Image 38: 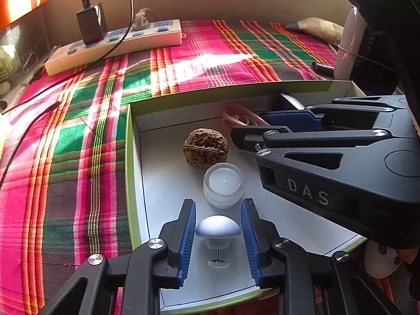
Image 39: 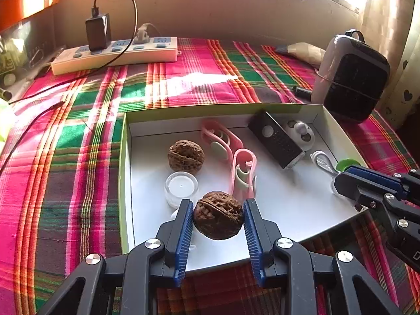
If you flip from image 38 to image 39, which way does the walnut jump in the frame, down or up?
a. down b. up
a
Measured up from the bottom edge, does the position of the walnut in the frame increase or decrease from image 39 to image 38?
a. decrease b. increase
b
